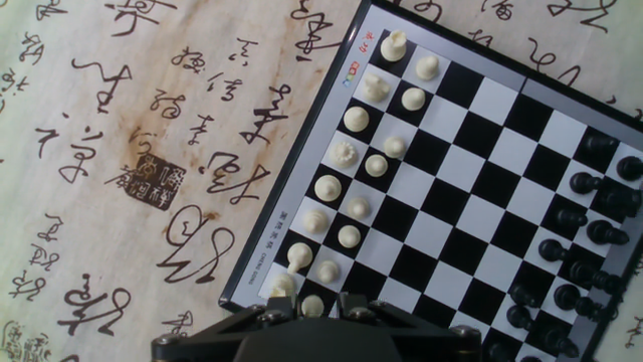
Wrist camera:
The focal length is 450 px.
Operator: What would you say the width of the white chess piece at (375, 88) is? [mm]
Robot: approximately 16 millimetres
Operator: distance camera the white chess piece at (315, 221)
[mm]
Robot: approximately 272 millimetres
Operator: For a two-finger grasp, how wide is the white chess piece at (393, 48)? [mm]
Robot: approximately 14 millimetres
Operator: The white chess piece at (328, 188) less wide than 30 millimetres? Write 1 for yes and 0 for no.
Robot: 1
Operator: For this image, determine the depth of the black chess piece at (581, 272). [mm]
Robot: approximately 271 millimetres
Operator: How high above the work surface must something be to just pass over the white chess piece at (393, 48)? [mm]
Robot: approximately 35 millimetres
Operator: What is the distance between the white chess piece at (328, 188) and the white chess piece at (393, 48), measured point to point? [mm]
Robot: approximately 91 millimetres
